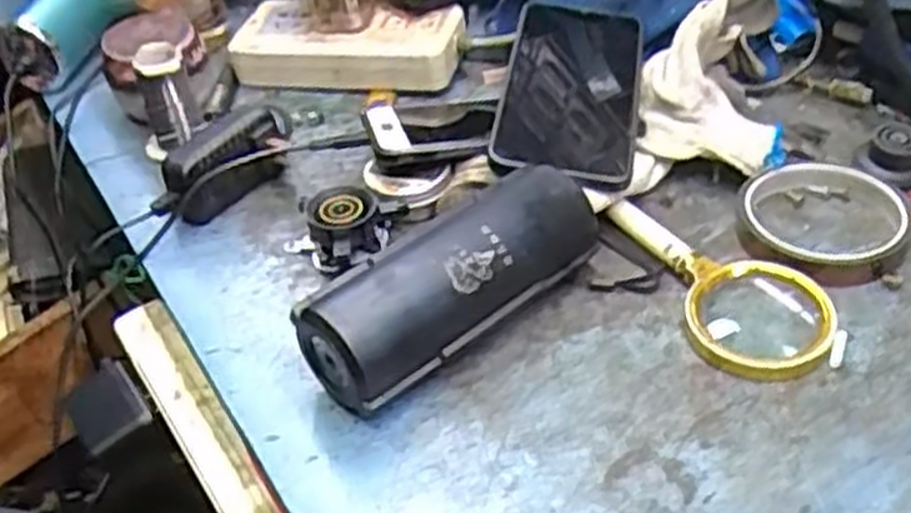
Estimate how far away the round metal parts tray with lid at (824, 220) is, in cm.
51.3
